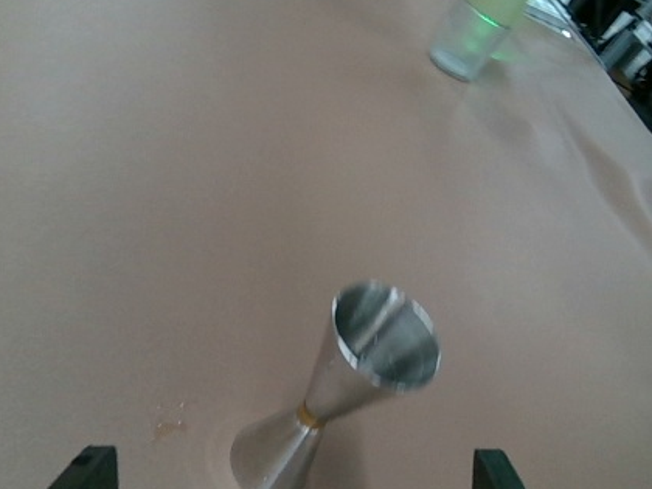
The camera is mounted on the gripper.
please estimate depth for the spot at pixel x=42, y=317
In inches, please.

Along the camera's viewing axis, the spot at pixel x=42, y=317 is 11.6 inches out.

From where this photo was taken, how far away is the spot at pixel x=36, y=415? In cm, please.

The spot at pixel x=36, y=415 lies at roughly 26.4 centimetres from the camera.

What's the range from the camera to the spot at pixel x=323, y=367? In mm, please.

Along the camera's viewing axis, the spot at pixel x=323, y=367 is 244 millimetres out.

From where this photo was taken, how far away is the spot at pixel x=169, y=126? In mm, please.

The spot at pixel x=169, y=126 is at a depth of 437 millimetres.

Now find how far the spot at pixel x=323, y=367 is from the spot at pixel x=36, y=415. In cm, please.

The distance separating the spot at pixel x=36, y=415 and the spot at pixel x=323, y=367 is roughly 12.9 centimetres.

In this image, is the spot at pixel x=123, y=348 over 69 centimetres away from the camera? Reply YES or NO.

NO

